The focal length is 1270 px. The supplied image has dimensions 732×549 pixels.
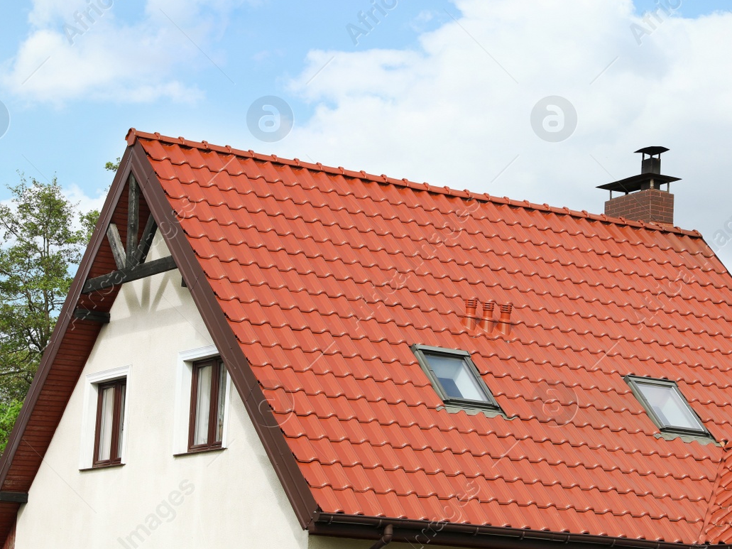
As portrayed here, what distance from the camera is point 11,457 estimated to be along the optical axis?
58.2 ft

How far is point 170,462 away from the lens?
14.4 metres

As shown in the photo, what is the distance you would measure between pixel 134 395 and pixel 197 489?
2.21 m

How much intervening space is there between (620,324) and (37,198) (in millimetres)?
25516

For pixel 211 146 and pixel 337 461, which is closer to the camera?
pixel 337 461

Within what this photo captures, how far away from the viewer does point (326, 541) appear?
467 inches

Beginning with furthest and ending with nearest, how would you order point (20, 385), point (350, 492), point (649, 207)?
point (20, 385) > point (649, 207) > point (350, 492)

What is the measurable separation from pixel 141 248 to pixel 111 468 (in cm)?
277

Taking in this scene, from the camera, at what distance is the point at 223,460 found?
13366mm

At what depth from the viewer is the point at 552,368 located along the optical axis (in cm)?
1496

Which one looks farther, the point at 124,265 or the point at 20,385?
the point at 20,385

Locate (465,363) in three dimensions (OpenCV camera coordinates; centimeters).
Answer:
(113, 102, 1442)

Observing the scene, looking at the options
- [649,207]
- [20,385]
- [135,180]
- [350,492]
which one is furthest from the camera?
[20,385]

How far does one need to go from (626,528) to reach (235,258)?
5.08 meters

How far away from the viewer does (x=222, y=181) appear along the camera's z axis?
15.4m

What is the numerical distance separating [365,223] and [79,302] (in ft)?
12.6

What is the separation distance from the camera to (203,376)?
14363mm

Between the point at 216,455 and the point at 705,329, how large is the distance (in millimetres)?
7415

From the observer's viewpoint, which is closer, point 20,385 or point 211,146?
point 211,146

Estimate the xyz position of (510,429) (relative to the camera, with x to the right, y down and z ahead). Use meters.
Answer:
(1.56, 1.67, 13.63)

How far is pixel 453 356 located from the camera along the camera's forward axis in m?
14.5

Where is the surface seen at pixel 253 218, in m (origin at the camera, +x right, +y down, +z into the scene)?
(-1.33, -0.66, 14.94)

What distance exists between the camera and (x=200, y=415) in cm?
1427
